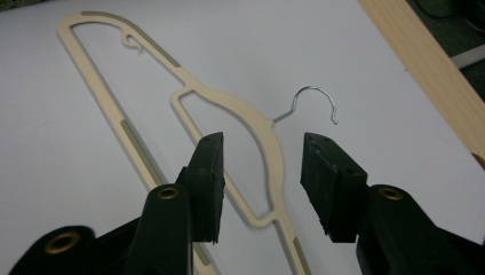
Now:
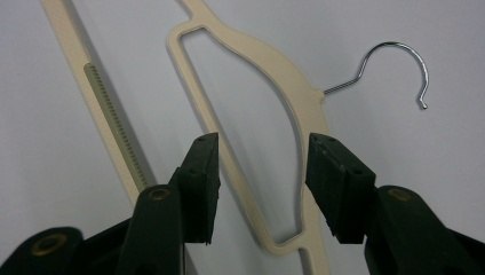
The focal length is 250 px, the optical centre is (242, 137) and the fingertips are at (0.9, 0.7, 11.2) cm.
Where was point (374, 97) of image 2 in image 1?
[305, 120]
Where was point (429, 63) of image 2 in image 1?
[334, 96]
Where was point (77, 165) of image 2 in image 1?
[118, 187]
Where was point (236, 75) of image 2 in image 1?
[217, 116]
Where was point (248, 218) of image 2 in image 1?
[236, 203]
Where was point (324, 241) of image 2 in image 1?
[289, 213]
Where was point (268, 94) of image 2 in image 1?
[238, 126]
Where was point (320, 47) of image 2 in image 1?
[267, 94]
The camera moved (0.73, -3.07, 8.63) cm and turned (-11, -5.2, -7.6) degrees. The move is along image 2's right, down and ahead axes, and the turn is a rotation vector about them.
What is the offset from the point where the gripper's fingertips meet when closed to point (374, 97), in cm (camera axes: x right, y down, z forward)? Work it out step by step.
Same point in image 1: (305, 120)
Lens distortion: small
Corrected for the turn = (305, 120) rotated by (11, 5.2, 7.6) degrees = (337, 80)
Parallax in x = 337 − 374 = -37 px
Pixels from centre = 337 − 242 = 95 px
Depth = (focal length × move right − pixels from centre × move ahead) ÷ parallax = (250 × 0.73 − 95 × 8.63) ÷ (-37) = (182.5 − 819.85) ÷ (-37) = -637.35 ÷ (-37) = 17.2 cm
Right of the camera = (x − centre x) × depth ÷ focal length = (374 − 242) × 17.2 ÷ 250 = 9.1 cm
Down from the camera = (y − centre y) × depth ÷ focal length = (97 − 137) × 17.2 ÷ 250 = -2.8 cm
Offset = (right, down, depth) − fingertips = (9.1, -2.8, 17.2) − (0.9, 0.7, 11.2) = (8.2, -3.5, 6.0) cm
Between the fingers? no
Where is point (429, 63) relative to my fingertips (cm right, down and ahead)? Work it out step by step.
Same point in image 1: (334, 96)
Lens distortion: small
Corrected for the turn = (334, 96) rotated by (11, 5.2, 7.6) degrees = (374, 57)
Parallax in x = 374 − 429 = -55 px
Pixels from centre = 374 − 242 = 132 px
Depth = (focal length × move right − pixels from centre × move ahead) ÷ parallax = (250 × 0.73 − 132 × 8.63) ÷ (-55) = (182.5 − 1139.16) ÷ (-55) = -956.66 ÷ (-55) = 17.4 cm
Right of the camera ≈ 13.2 cm
Down from the camera ≈ -5.2 cm
Offset = (right, down, depth) − fingertips = (13.2, -5.2, 17.4) − (0.9, 0.7, 11.2) = (12.3, -5.9, 6.2) cm
Between the fingers? no
